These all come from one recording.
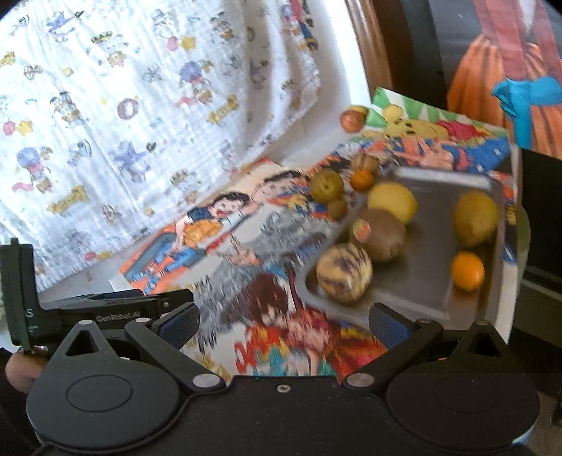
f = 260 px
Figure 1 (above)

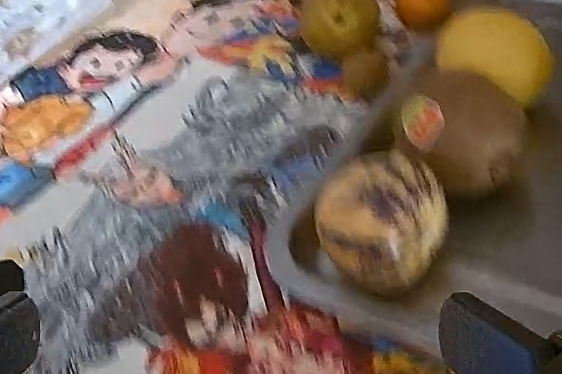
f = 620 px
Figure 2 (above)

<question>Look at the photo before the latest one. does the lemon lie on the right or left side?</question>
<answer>right</answer>
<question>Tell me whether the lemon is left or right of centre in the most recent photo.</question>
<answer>right</answer>
